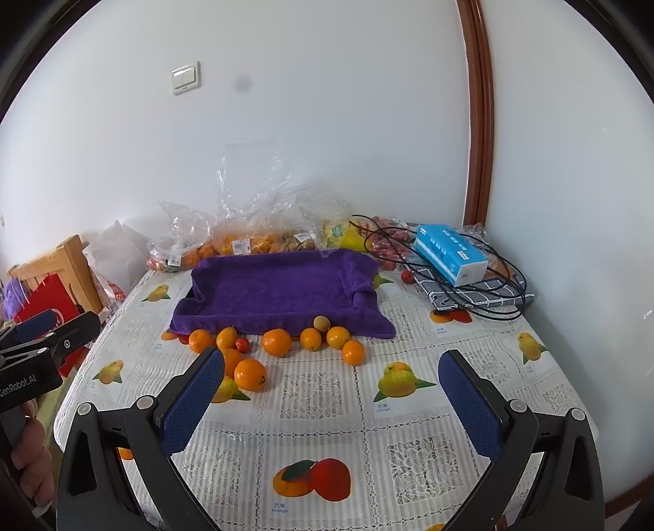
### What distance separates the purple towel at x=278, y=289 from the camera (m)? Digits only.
0.486

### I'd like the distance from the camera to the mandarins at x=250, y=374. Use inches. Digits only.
11.3

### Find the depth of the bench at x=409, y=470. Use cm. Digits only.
20.1

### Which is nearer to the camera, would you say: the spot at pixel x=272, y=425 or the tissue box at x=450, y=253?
spot at pixel x=272, y=425

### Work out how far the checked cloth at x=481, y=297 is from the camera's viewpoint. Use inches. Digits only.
16.2

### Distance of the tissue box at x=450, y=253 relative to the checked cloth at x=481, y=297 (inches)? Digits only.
4.1

